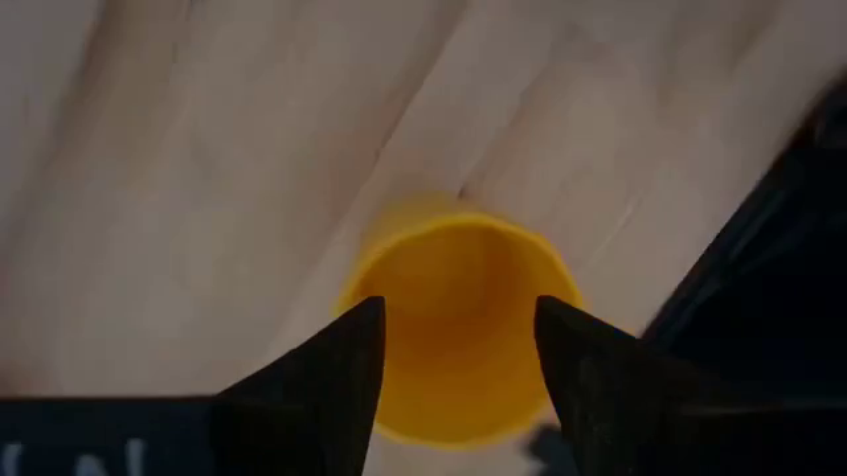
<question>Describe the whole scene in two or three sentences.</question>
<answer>A dim, slightly blurry view looks down at a yellow cup or mug on a pale wooden surface. Two black gripper fingers reach in from the bottom, in front of the cup. A dark object fills much of the right side.</answer>
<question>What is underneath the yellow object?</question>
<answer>A pale wooden surface</answer>
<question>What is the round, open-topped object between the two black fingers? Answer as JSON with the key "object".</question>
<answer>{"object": "cup or mug"}</answer>
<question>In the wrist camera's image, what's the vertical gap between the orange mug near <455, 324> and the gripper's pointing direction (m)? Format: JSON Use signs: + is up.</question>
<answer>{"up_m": -0.067}</answer>
